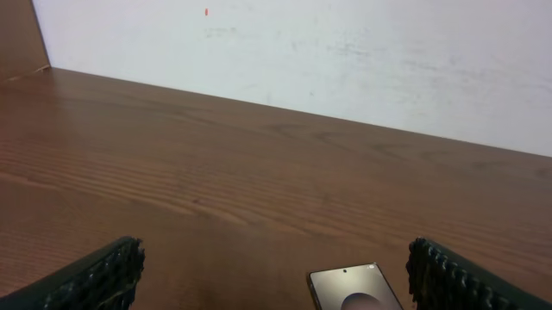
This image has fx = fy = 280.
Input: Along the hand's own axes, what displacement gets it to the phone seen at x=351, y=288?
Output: Right by 6.9 cm; down by 15.5 cm; forward by 10.9 cm.
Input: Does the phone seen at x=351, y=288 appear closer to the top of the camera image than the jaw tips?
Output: Nope.
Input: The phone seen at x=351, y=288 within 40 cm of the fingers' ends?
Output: Yep.
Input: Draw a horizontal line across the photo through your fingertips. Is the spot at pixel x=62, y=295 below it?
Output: Yep.
